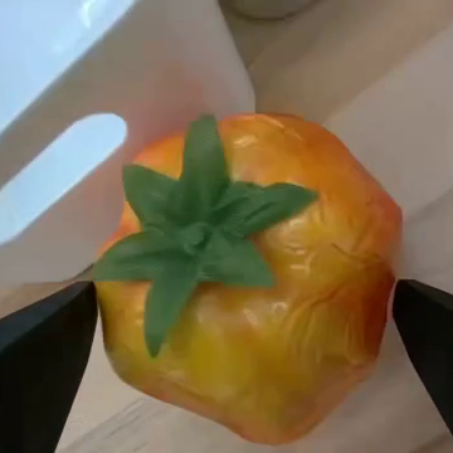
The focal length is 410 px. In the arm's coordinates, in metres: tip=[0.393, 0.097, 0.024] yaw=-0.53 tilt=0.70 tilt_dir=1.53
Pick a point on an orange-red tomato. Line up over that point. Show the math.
Orange-red tomato: pixel (242, 277)
Spot straight below the gripper: (245, 301)
Offset right in the picture ≈ 0.009 m
Offset up in the picture ≈ 0.002 m
Picture right, in the arm's axes = (cos(yaw), sin(yaw)) = (cos(-0.53), sin(-0.53)) = (0.863, -0.506)
Picture up, in the arm's axes = (-sin(yaw), cos(yaw)) = (0.506, 0.863)
Move = offset right × picture right + offset up × picture up = 0.009 × (0.863, -0.506) + 0.002 × (0.506, 0.863) = (0.009, -0.003) m
Target = tip + move = (0.393, 0.097) + (0.009, -0.003) = (0.402, 0.094) m
Length of the move = √(0.009² + (-0.003)²) = 0.009 m
Lined up already (within 0.02 m)? 0.009 < 0.02, so yes
